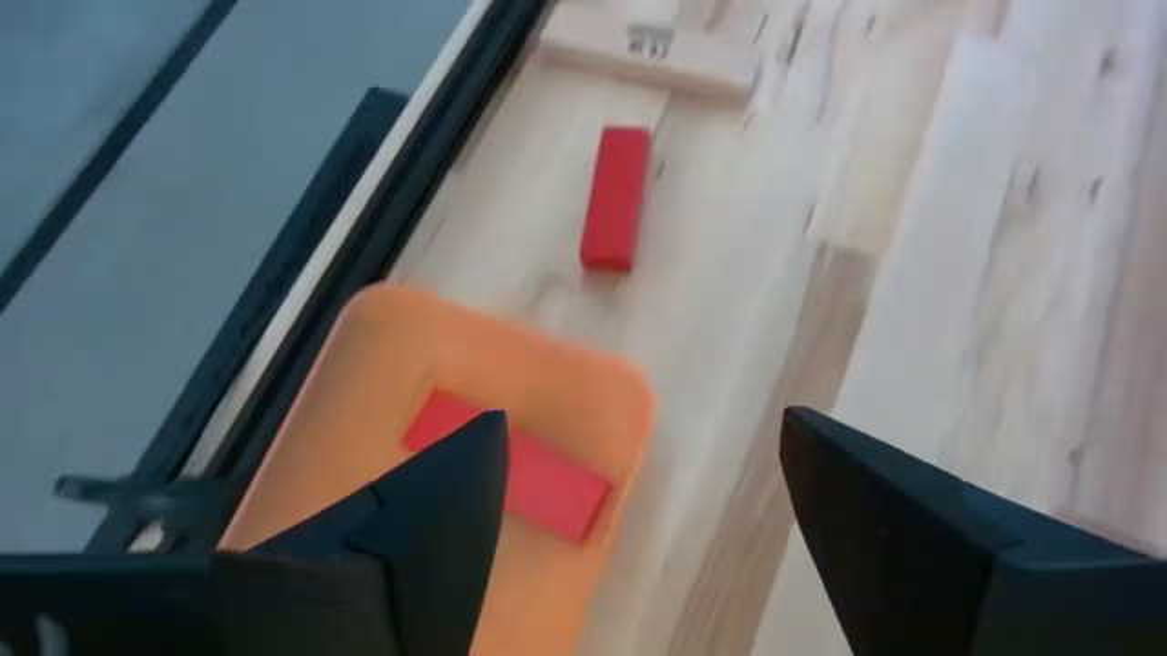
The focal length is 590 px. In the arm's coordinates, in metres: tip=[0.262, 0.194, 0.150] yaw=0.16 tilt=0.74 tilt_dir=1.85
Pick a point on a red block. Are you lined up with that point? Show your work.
Red block: at (529, 478)
Spot straight below the gripper: (654, 513)
Error right in the image ≈ -0.052 m
Error up in the image ≈ 0.015 m
Image right, in the arm's axes = (cos(yaw), sin(yaw)) = (cos(0.16), sin(0.16)) = (0.987, 0.159)
Image up, in the arm's axes = (-sin(yaw), cos(yaw)) = (-0.159, 0.987)
Move = error right · image right + error up · image up = -0.052 · (0.987, 0.159) + 0.015 · (-0.159, 0.987) = (-0.054, 0.007) m
Target = tip + move = (0.262, 0.194) + (-0.054, 0.007) = (0.208, 0.201) m
Length of the move = √((-0.054)² + 0.007²) = 0.054 m
Lined up (within 0.02 m)? 0.054 ≥ 0.02, so no
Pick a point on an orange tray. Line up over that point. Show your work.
Orange tray: at (347, 394)
Spot straight below the gripper: (654, 513)
Error right in the image ≈ -0.124 m
Error up in the image ≈ 0.045 m
Image right, in the arm's axes = (cos(yaw), sin(yaw)) = (cos(0.16), sin(0.16)) = (0.987, 0.159)
Image up, in the arm's axes = (-sin(yaw), cos(yaw)) = (-0.159, 0.987)
Move = error right · image right + error up · image up = -0.124 · (0.987, 0.159) + 0.045 · (-0.159, 0.987) = (-0.130, 0.025) m
Target = tip + move = (0.262, 0.194) + (-0.130, 0.025) = (0.132, 0.219) m
Length of the move = √((-0.130)² + 0.025²) = 0.132 m
Lined up already (within 0.02 m)? 0.132 ≥ 0.02, so no
